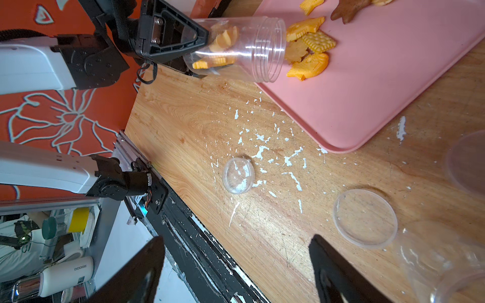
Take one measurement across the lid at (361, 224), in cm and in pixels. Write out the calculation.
True size: about 6.5 cm
Opposite edges: (353, 243), (377, 194)
Apparent size = sqrt((377 - 353)^2 + (243 - 194)^2) = 55 px
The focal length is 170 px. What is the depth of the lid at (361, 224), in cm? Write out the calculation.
Depth = focal length * true size / apparent size = 170 * 6.5 / 55 = 20.1 cm
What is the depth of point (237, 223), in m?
0.319
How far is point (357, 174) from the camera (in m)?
0.226
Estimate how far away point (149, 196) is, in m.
0.480
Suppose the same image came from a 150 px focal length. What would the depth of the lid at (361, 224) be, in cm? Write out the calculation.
Depth = focal length * true size / apparent size = 150 * 6.5 / 55 = 17.7 cm
